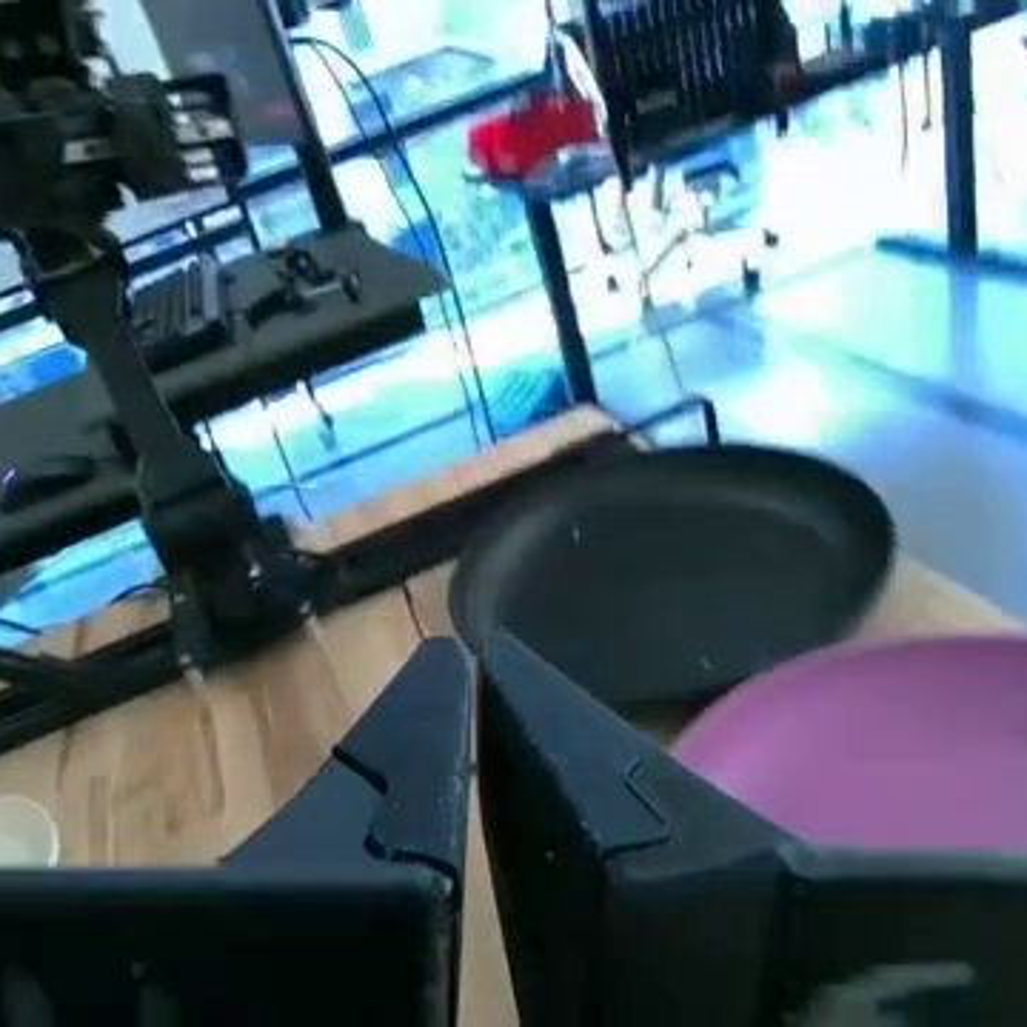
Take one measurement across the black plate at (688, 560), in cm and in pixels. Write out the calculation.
Actual size ≈ 19.5 cm
Edge pixels: (450, 595), (891, 558)
Size in the image = √((891 − 450)² + (595 − 558)²) = 443 px
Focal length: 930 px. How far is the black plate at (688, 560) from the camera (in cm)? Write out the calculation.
Depth = focal length × actual size ÷ size in the image = 930 × 19.5 ÷ 443 = 40.9 cm
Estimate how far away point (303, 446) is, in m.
3.43
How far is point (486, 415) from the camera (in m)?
3.13
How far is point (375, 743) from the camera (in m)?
0.08
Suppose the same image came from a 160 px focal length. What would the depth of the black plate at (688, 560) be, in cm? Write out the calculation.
Depth = focal length × actual size ÷ size in the image = 160 × 19.5 ÷ 443 = 7.0 cm
